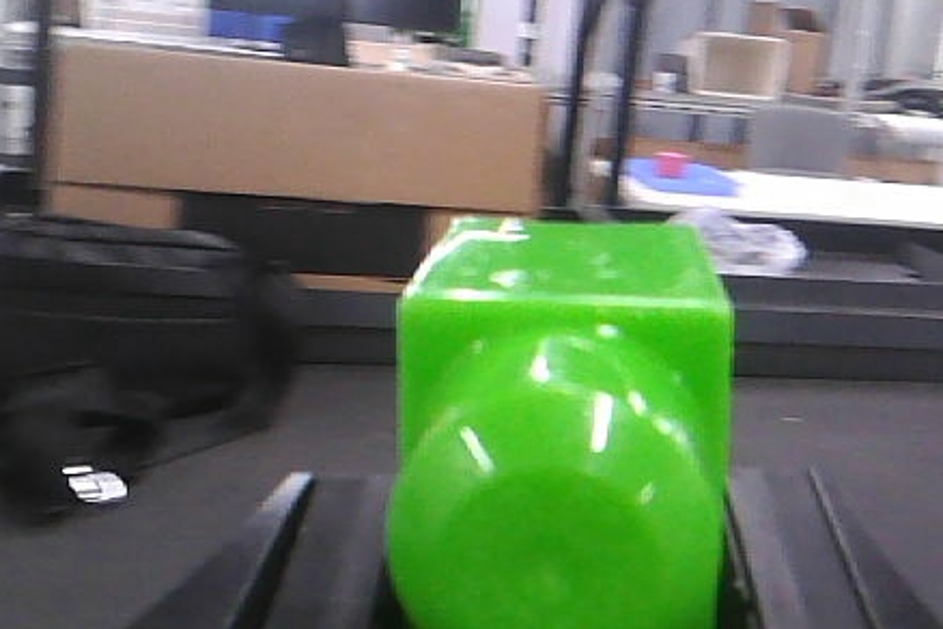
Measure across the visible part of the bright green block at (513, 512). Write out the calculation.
True span ≈ 2.9 cm
Opposite edges: (390, 507), (719, 521)
Span in pixels = √((719 - 390)² + (521 - 507)²) = 329 px
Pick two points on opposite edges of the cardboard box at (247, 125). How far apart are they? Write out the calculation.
True span ≈ 45.2 cm
Opposite edges: (52, 111), (544, 147)
Span in pixels = √((544 - 52)² + (147 - 111)²) = 493 px
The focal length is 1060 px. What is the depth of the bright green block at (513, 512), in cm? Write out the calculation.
Depth = focal length × true span / span in pixels = 1060 × 2.9 / 329 = 9.3 cm
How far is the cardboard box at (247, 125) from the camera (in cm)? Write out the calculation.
Depth = focal length × true span / span in pixels = 1060 × 45.2 / 493 = 97.2 cm
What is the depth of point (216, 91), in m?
0.96
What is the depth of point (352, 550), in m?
0.10
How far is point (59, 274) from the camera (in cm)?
80.9
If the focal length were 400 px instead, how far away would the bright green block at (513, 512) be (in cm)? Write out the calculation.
Depth = focal length × true span / span in pixels = 400 × 2.9 / 329 = 3.5 cm
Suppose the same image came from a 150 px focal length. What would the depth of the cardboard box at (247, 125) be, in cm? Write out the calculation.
Depth = focal length × true span / span in pixels = 150 × 45.2 / 493 = 13.8 cm
